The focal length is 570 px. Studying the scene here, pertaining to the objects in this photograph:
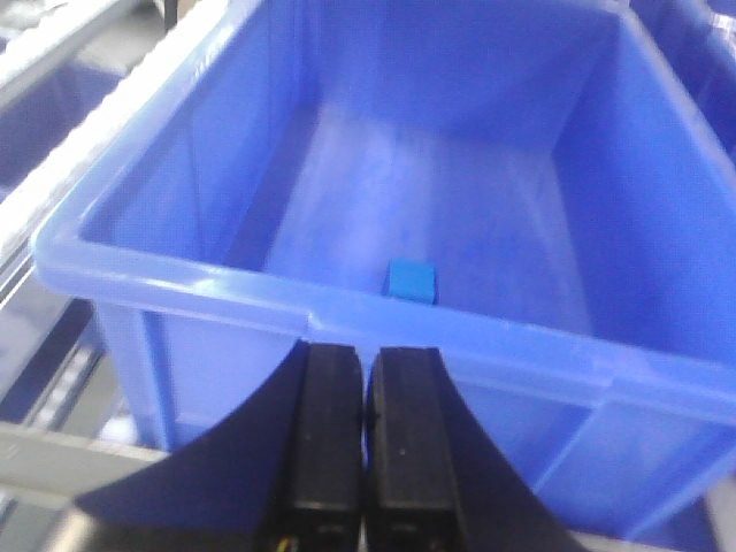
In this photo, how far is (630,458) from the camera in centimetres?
27.4

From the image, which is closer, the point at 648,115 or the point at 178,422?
the point at 178,422

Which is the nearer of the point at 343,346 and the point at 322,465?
the point at 322,465

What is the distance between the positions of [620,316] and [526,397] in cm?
22.4

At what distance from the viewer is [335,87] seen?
0.647m

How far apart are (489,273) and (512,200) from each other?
0.120m

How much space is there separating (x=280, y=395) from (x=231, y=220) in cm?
39.0

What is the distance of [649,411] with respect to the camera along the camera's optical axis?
0.805 feet

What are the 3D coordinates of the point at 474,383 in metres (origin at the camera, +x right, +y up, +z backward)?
(0.048, -0.053, -0.230)

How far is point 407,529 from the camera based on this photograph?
0.240ft

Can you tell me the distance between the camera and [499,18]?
0.580m

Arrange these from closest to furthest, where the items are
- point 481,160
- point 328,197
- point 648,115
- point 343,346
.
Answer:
point 343,346, point 648,115, point 328,197, point 481,160

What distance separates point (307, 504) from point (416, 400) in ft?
0.090

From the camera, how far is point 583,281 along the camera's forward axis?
0.505m

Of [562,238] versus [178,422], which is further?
[562,238]

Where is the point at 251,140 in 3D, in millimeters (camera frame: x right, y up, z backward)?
(-90, 95, -493)

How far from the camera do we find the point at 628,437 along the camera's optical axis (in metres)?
0.262

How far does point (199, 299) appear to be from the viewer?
0.228m

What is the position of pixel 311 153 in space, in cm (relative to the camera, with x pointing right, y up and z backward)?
(-4.6, 10.3, -59.9)

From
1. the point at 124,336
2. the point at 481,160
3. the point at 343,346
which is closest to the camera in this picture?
the point at 343,346

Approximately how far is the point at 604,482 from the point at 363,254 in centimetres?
26.3

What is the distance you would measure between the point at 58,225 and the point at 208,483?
8.03 inches

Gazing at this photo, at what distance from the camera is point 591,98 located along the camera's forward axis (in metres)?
0.582
